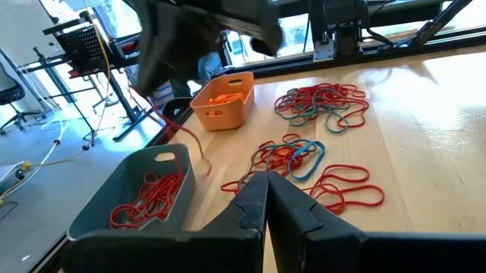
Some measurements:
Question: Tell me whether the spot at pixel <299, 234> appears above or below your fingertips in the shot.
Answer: Below

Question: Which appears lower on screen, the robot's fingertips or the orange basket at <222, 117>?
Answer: The robot's fingertips

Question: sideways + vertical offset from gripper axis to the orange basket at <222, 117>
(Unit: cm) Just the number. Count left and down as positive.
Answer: 5.4, 6.2

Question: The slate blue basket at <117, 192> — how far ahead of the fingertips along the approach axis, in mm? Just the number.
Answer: 193

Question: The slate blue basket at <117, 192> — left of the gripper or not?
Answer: Yes

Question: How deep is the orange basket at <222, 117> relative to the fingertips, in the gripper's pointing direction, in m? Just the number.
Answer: 0.345

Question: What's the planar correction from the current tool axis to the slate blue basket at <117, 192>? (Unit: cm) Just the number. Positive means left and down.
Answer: 18.6, 12.9

